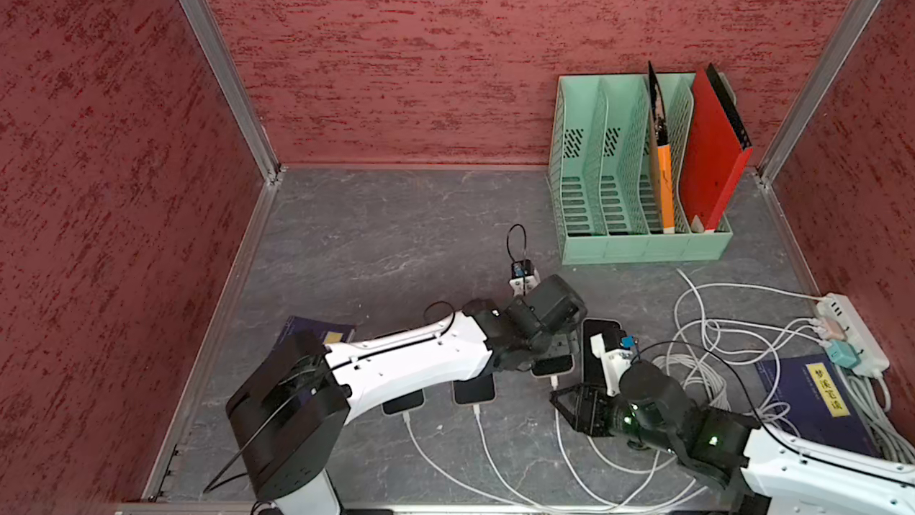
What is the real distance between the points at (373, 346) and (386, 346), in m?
0.013
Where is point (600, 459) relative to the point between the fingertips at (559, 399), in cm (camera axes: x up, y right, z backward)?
-9.9, 6.7, -1.4
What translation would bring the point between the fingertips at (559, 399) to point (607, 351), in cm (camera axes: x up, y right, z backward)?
8.8, 6.5, 5.2
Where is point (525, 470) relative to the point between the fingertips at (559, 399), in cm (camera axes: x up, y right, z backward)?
-11.6, -5.1, -1.1
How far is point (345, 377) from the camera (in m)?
0.465
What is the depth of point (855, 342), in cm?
93.7
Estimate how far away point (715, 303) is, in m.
1.014
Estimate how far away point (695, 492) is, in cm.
79.6
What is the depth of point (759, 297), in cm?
102.2
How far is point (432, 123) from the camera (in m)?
1.171
